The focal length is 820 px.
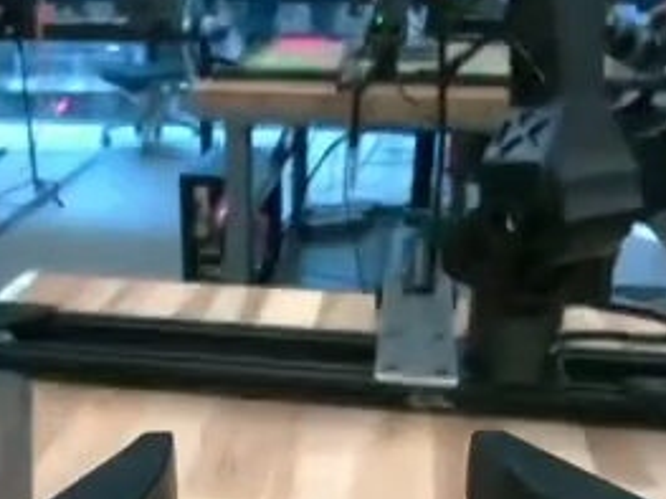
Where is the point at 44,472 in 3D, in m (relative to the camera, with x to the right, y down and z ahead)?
(-0.158, 0.122, 0.427)

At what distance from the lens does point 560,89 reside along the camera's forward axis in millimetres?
455

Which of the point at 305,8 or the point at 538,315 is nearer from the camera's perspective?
the point at 538,315

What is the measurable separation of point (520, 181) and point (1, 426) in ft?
0.963

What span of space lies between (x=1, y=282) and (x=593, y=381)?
2.579 m

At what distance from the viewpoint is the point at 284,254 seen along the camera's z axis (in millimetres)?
2682

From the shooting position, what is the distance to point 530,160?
1.479ft

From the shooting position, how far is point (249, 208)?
1.878 meters

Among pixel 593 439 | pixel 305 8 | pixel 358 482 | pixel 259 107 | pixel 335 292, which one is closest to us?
pixel 358 482

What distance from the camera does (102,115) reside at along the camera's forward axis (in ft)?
14.221

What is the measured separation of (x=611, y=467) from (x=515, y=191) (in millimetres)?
161

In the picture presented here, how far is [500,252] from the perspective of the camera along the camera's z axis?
475 millimetres

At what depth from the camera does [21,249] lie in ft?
9.970

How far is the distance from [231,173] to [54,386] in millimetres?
1354

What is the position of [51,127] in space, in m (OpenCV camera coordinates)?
(-1.495, -0.643, 4.296)

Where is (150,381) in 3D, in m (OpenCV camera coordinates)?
(-0.120, 0.086, 0.525)

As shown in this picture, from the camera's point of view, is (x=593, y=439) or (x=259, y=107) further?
(x=259, y=107)

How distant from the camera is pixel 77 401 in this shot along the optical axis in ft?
1.653

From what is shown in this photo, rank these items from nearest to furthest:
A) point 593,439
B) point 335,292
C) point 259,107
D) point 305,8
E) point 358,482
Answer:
point 358,482, point 593,439, point 335,292, point 259,107, point 305,8

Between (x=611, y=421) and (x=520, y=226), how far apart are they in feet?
0.454

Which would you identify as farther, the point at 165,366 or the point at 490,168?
the point at 165,366

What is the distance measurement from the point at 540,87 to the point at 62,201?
3413mm

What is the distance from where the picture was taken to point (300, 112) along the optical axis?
175.7 centimetres
